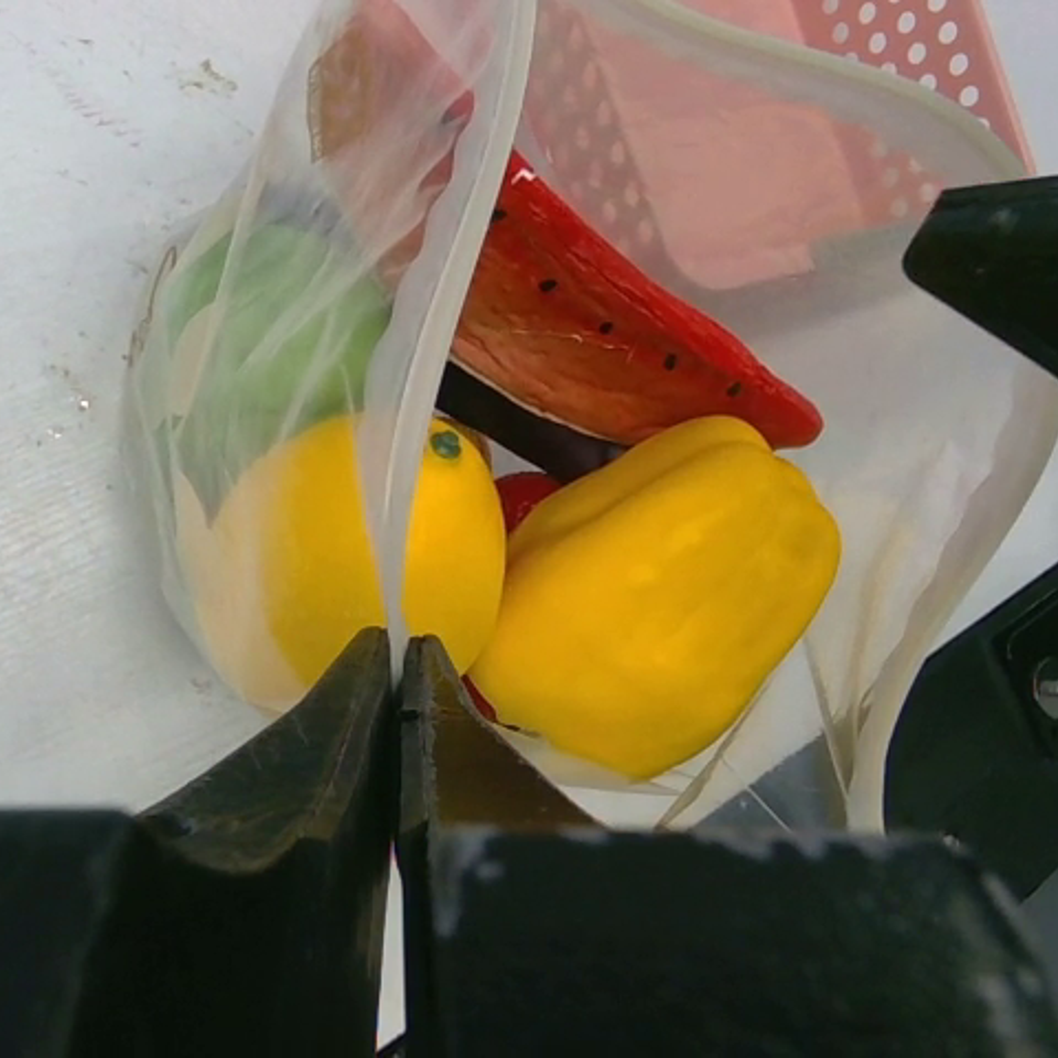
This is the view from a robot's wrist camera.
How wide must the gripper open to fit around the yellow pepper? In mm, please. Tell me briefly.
I'd put it at 67 mm.
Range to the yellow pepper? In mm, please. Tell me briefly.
I'd say 211 mm.
